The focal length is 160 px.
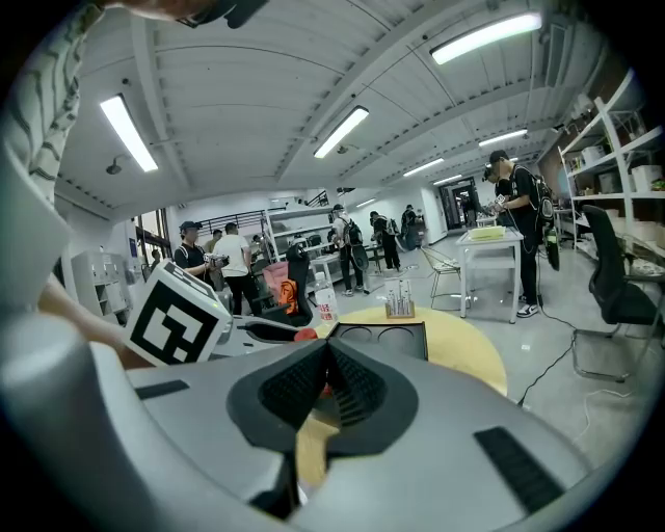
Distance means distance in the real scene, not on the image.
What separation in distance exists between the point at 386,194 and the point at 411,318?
5.196 m

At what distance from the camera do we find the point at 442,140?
2.766 meters

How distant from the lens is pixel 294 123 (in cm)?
182.3

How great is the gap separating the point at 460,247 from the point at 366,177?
4.275 meters

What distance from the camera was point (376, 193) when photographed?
475.0 cm

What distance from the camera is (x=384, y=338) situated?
0.349 meters

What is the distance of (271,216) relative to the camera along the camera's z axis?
2916mm

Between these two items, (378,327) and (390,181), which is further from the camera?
(390,181)

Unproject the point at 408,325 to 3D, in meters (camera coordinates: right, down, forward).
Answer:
(0.198, 0.159, 0.364)

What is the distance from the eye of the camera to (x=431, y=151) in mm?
3319

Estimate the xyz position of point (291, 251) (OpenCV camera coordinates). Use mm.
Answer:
(-408, -120, 1560)

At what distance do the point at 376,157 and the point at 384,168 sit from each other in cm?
116.2

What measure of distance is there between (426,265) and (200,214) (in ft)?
24.932

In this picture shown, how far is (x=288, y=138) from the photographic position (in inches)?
84.77

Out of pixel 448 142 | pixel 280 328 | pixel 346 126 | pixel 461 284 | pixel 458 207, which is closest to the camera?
pixel 280 328

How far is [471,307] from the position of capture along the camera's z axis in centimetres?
141.1

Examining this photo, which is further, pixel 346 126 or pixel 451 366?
pixel 346 126

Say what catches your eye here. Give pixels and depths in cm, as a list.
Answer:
- box [387,340]: 34.0 cm
